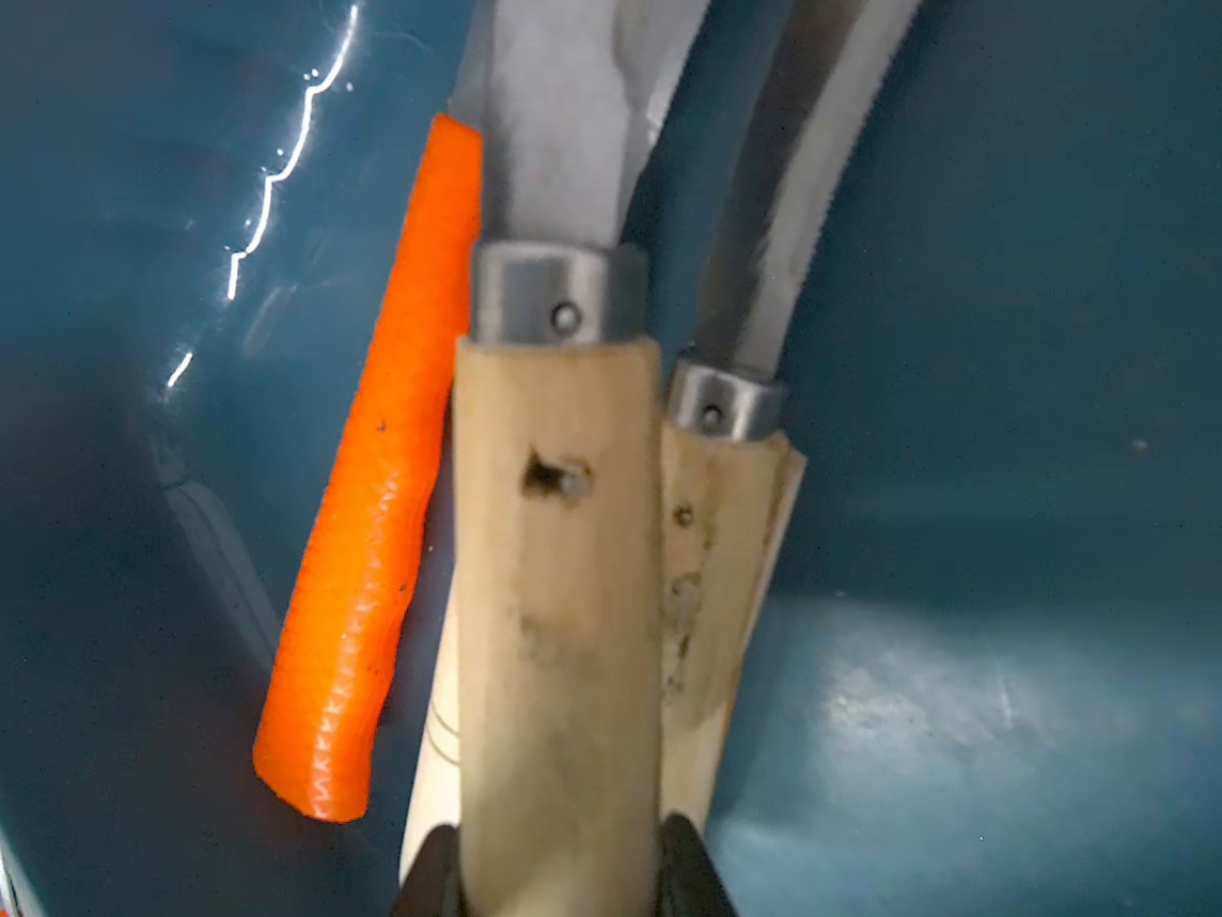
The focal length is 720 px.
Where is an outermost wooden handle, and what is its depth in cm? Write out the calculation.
Location: (560, 565)
Endpoints: (459, 716), (659, 716)
Span in pixels = 659 - 459 = 200 px
True span ≈ 2.0 cm
Distance = focal length × true span / span in pixels = 720 × 2.0 / 200 = 7.2 cm
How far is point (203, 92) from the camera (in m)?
0.13
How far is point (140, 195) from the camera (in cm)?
14.4
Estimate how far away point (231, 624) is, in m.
0.18
